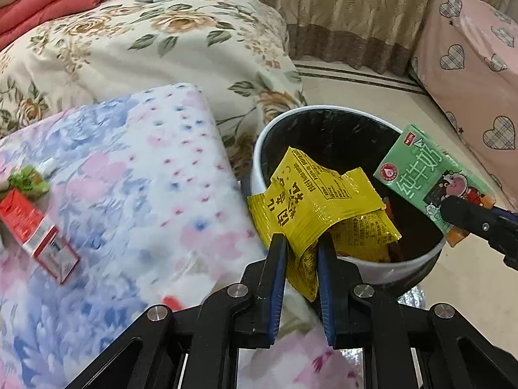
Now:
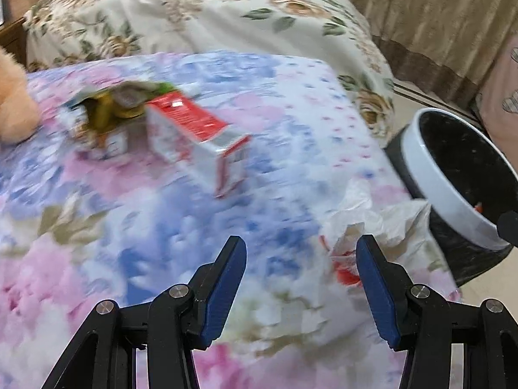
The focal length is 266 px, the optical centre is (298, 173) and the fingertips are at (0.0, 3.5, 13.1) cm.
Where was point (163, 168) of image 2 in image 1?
[28, 260]
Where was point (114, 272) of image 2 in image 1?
[14, 356]
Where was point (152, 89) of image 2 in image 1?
[6, 188]
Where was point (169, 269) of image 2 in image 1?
[41, 352]
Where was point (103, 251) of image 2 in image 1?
[5, 340]
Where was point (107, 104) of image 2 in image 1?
out of view
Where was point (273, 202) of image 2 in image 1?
[102, 280]
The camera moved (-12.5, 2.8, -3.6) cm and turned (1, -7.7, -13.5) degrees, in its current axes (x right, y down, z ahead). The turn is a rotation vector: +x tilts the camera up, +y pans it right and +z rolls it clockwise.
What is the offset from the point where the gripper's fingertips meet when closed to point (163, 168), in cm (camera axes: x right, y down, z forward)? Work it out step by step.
Match in image 1: (28, 260)
Lens distortion: too large to triangulate
Estimated depth ≈ 20.0 cm
Right of the camera ≈ -11.1 cm
Down from the camera ≈ -0.4 cm
Offset = (right, down, depth) - fingertips = (-11.1, -0.4, 20.0) - (0.0, 3.5, 13.1) = (-11.1, -3.9, 6.9) cm
Between the fingers? no
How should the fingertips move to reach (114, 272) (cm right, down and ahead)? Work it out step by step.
Match in image 1: (14, 356)
Lens distortion: too large to triangulate
Estimated depth ≈ 13.4 cm
Right of the camera ≈ -12.0 cm
Down from the camera ≈ 6.4 cm
Offset = (right, down, depth) - fingertips = (-12.0, 6.4, 13.4) - (0.0, 3.5, 13.1) = (-12.0, 2.9, 0.3) cm
Between the fingers? no
